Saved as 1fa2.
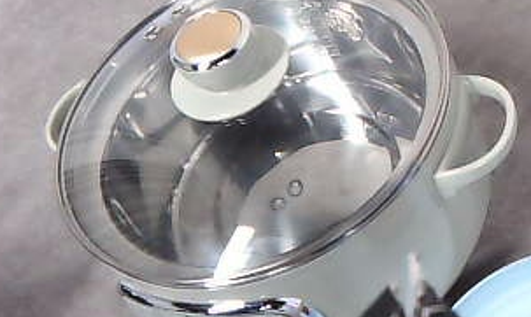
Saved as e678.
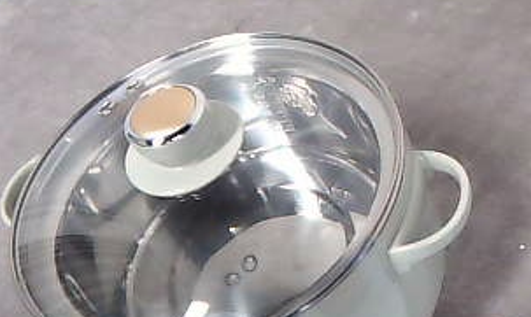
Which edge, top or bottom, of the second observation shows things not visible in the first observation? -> Top
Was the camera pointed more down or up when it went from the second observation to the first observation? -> Down
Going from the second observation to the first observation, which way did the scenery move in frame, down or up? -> Up
